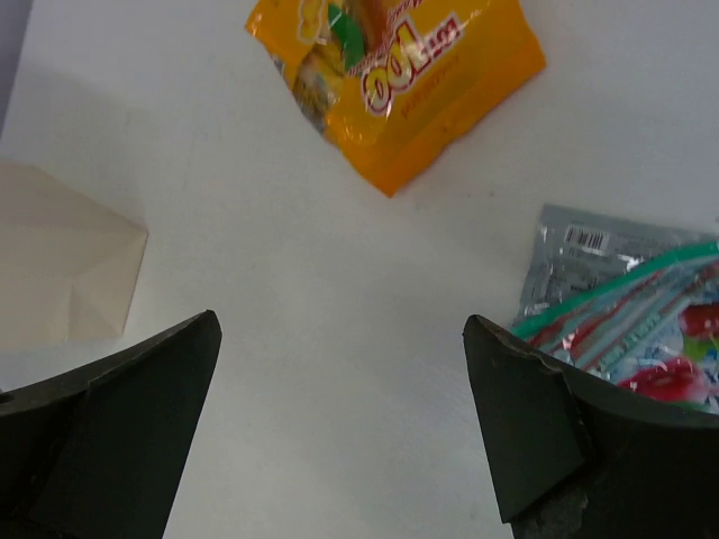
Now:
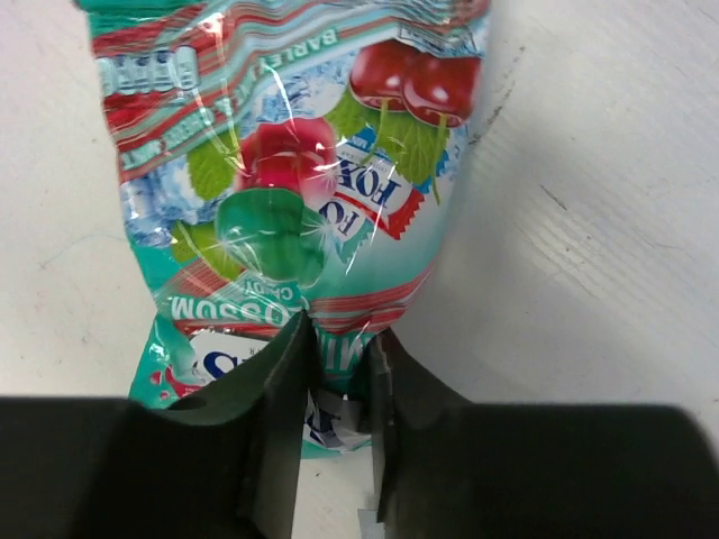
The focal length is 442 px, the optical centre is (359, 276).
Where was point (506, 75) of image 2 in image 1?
out of view
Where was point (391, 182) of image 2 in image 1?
out of view
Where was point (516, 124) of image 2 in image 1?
out of view
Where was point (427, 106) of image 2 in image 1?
out of view
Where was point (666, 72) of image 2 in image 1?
out of view
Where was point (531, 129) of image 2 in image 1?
out of view
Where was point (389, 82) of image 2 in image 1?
out of view
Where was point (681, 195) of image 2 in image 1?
out of view
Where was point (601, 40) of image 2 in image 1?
out of view
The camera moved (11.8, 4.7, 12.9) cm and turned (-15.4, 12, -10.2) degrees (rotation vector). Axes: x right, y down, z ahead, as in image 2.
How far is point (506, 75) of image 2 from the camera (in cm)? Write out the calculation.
In image 1: out of view, so can't triangulate
Depth ≈ 13.4 cm
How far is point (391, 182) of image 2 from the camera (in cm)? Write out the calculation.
In image 1: out of view, so can't triangulate
Depth ≈ 11.8 cm
